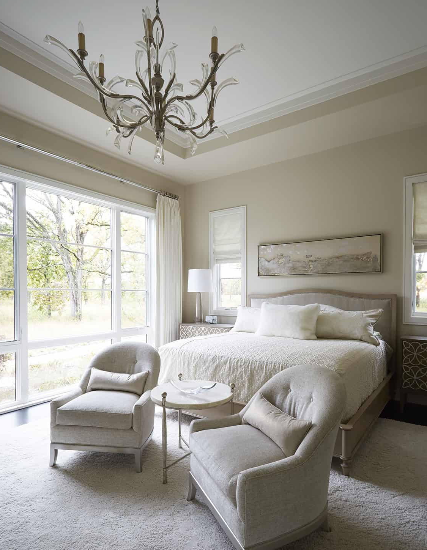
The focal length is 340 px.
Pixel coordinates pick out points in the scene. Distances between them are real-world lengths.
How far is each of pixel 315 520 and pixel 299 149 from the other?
3.91 meters

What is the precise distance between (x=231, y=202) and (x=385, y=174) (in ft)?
7.01

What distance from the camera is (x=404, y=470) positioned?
233 centimetres

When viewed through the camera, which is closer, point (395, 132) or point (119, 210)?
point (395, 132)

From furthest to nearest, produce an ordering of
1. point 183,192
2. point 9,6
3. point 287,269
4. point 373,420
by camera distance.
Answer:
1. point 183,192
2. point 287,269
3. point 373,420
4. point 9,6

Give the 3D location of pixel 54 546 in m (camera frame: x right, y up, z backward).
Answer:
(-0.78, -1.32, -1.65)

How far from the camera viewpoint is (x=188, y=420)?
3194 mm

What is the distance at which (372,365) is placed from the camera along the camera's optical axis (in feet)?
9.68

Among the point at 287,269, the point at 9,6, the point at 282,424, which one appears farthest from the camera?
the point at 287,269

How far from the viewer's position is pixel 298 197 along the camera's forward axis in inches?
181

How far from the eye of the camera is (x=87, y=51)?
9.70 feet

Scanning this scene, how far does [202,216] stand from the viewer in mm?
5565

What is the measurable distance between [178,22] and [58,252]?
2690 millimetres

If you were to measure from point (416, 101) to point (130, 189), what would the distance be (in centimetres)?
345

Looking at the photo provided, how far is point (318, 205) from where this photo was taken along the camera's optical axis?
445 centimetres

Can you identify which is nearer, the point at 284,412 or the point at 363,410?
the point at 284,412

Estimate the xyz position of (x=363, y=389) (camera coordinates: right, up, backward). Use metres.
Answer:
(1.17, -0.89, -2.67)

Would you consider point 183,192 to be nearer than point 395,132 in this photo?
No

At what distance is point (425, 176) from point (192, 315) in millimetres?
3709

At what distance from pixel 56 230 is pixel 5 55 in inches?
71.2

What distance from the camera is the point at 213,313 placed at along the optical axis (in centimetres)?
537

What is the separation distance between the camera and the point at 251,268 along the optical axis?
16.5ft

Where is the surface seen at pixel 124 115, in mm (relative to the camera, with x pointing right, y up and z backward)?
(-980, 1758, -3776)
